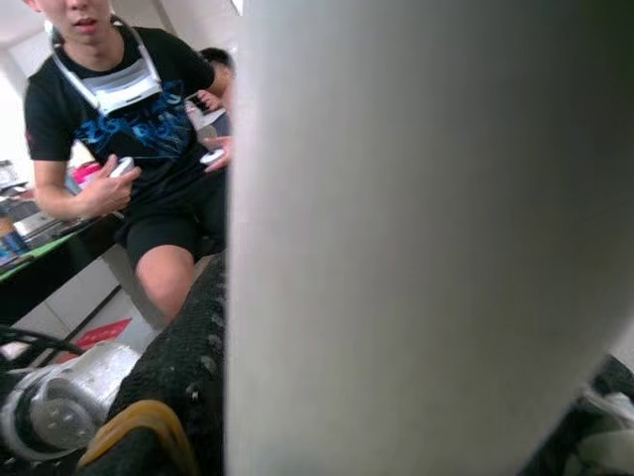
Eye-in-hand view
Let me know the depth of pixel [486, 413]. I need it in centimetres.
6.1
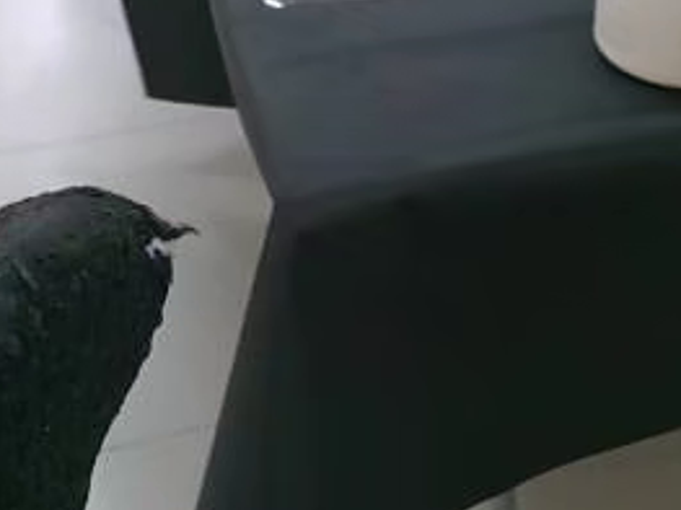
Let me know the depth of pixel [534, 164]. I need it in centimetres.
28.7
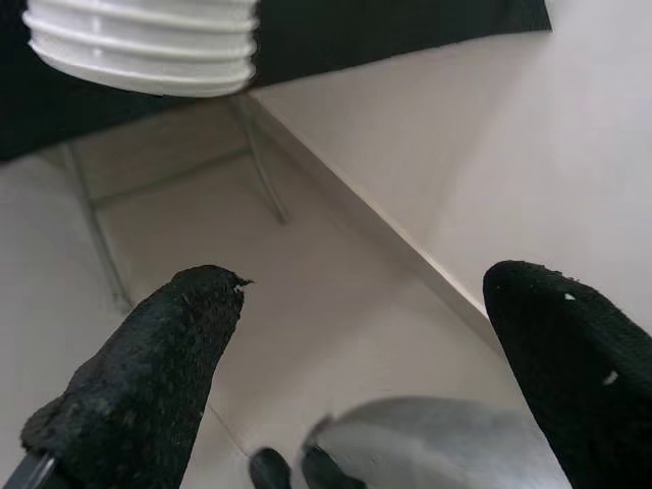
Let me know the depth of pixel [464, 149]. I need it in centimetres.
88.2
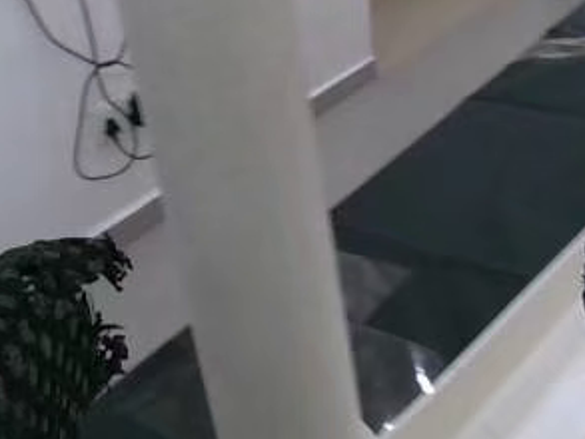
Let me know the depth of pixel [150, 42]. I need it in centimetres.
14.9
